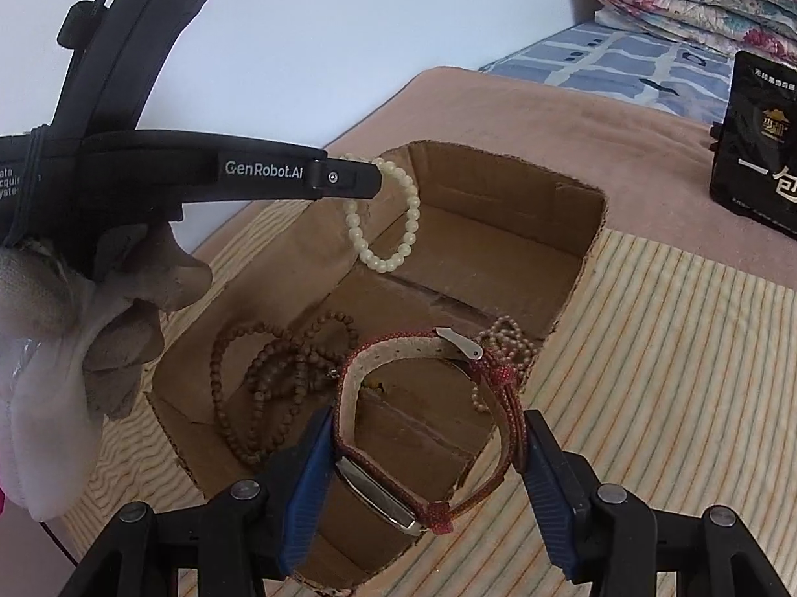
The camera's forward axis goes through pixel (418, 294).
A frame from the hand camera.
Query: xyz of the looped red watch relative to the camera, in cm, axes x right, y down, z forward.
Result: -1.5, 4.6, 10.2
